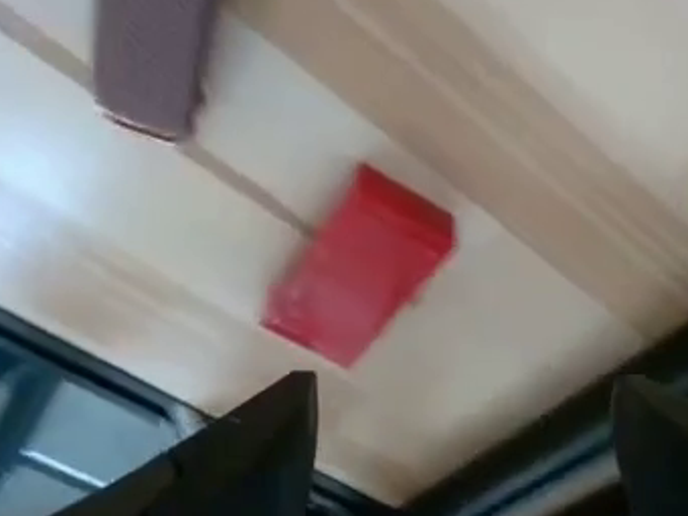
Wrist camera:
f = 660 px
gripper aperture needed for the red block near x=359, y=294? Round it. Reply in plain English. The red block near x=359, y=294: about 4 centimeters.
Camera-to-red block near x=359, y=294 range? Round it. Reply in plain English. It's 20 centimeters away.
Range to the strap near x=160, y=23? Round it. Reply in plain English. Close to 15 centimeters.
